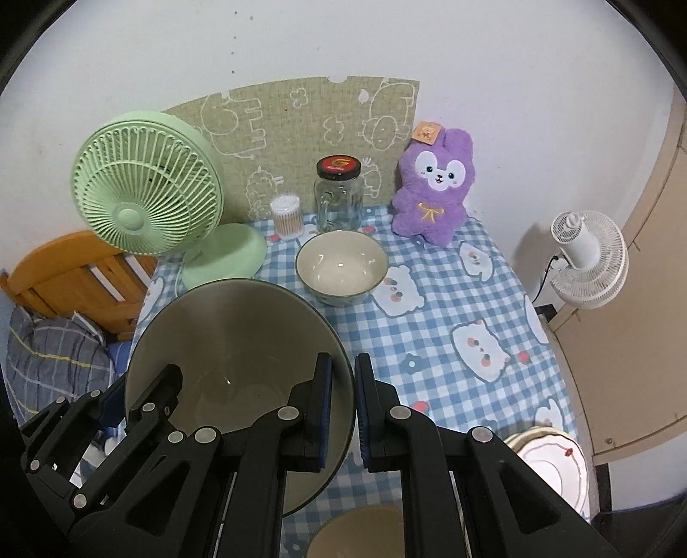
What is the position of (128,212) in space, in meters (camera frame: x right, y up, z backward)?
(-0.231, 0.089, -0.208)

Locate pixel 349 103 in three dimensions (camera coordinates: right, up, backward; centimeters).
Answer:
(1.3, 31.9, -35.7)

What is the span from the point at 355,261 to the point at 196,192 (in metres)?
0.25

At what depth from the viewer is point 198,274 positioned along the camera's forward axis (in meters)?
0.42

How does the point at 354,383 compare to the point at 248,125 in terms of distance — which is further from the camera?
the point at 248,125

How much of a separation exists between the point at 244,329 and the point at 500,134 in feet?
1.94

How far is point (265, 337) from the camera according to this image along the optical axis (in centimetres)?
14.6

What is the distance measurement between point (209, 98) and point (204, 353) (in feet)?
1.34

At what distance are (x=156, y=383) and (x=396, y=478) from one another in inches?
10.81

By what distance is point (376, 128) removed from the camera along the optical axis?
1.309 ft

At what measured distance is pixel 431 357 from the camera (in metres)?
0.34

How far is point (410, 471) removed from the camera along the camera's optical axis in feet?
0.18

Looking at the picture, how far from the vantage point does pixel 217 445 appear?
0.200 ft

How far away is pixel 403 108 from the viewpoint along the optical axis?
1.217 ft

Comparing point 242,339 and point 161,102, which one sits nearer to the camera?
point 242,339

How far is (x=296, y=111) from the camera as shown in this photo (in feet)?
1.17

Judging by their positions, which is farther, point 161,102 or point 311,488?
point 161,102

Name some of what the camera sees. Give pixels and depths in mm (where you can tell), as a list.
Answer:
- cotton-swab tub (285, 216): 440 mm
- smaller cream bowl (341, 266): 404 mm
- glass jar (339, 195)
- blue checked table (450, 318): 381 mm
- white fan (588, 262)
- purple plush toy (434, 189): 404 mm
